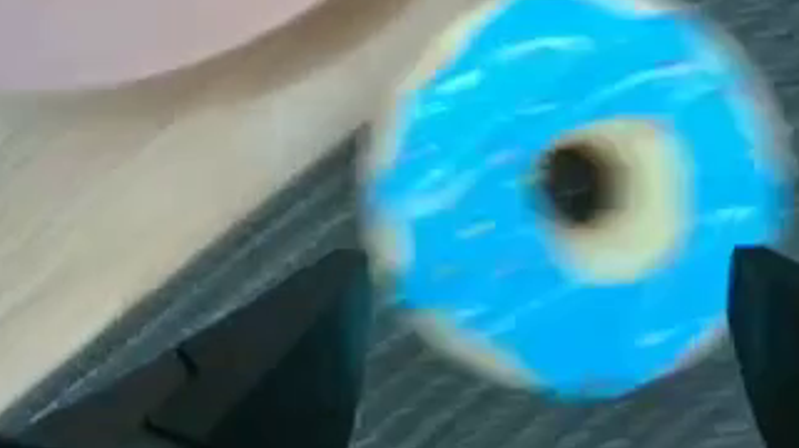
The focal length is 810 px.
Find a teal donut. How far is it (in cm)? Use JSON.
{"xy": [576, 192], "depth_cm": 15.9}
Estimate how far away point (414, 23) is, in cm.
18.0
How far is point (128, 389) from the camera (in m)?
0.07
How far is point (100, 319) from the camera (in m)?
0.18
